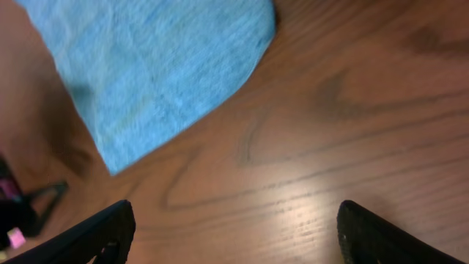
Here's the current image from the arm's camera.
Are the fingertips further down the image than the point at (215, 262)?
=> no
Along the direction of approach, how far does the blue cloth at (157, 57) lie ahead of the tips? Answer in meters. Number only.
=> 0.192
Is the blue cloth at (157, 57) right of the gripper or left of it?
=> left
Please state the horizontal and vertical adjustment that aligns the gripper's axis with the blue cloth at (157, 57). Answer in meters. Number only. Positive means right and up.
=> -0.082, 0.037
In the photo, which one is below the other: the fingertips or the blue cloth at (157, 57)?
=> the fingertips
